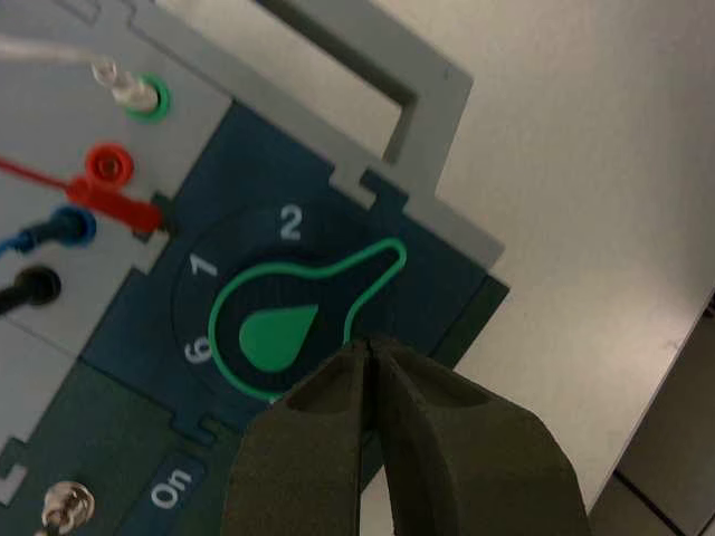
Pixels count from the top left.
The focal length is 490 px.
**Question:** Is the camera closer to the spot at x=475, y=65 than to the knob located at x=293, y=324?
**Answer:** No

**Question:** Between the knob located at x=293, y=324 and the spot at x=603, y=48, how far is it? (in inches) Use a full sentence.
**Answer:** The actual distance between the spot at x=603, y=48 and the knob located at x=293, y=324 is close to 8 inches.

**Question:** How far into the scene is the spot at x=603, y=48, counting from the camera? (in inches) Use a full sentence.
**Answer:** The distance from the camera to the spot at x=603, y=48 is 9 inches.

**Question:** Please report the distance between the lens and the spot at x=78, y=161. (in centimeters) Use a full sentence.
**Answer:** The spot at x=78, y=161 is at a depth of 14 centimeters.

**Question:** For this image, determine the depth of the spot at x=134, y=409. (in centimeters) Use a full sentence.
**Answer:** In this image, the depth of the spot at x=134, y=409 is roughly 16 centimeters.

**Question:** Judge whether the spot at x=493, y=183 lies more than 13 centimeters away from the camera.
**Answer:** Yes

